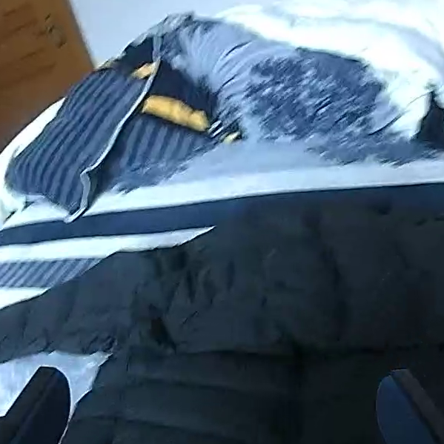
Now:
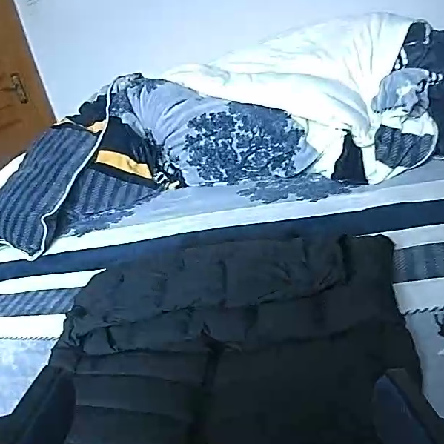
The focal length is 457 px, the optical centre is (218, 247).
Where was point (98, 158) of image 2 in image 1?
[146, 106]
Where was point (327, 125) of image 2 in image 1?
[409, 80]
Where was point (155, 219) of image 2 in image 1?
[212, 176]
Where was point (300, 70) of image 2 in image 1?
[377, 17]
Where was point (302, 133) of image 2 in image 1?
[380, 87]
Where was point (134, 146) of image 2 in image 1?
[187, 93]
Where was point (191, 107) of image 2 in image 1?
[253, 51]
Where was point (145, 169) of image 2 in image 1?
[200, 118]
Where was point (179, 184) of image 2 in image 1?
[238, 137]
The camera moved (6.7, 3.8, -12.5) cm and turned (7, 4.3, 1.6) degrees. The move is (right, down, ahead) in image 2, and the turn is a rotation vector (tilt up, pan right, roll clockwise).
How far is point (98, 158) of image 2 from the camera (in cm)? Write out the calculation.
Match in image 1: (146, 106)
Lens distortion: too large to triangulate
Estimated depth ≈ 124.1 cm
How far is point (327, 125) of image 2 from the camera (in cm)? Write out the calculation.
Match in image 1: (409, 80)
Lens distortion: too large to triangulate
Estimated depth ≈ 104.2 cm
